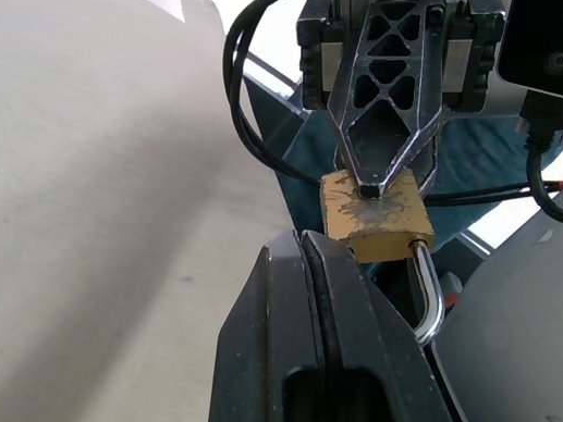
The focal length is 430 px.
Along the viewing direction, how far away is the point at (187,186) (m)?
0.283 m
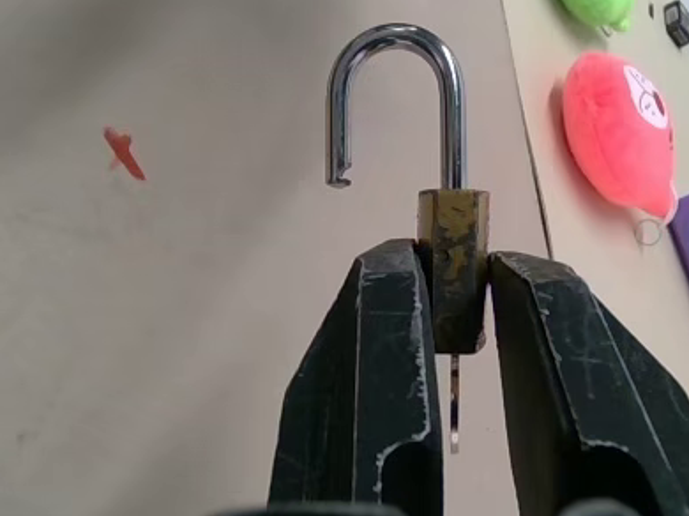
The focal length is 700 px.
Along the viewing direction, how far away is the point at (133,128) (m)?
0.190 m
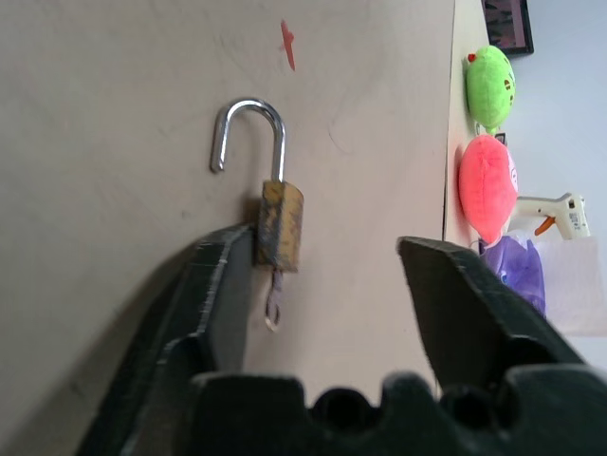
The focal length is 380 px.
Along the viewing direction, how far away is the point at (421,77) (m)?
0.269 m
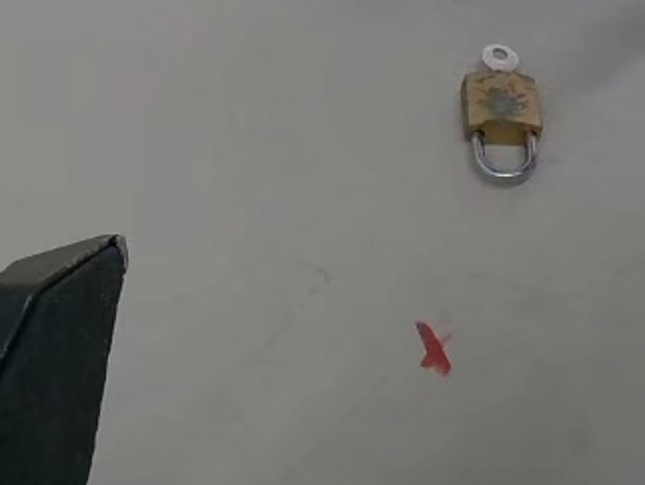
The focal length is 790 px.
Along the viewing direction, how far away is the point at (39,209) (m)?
0.229 m
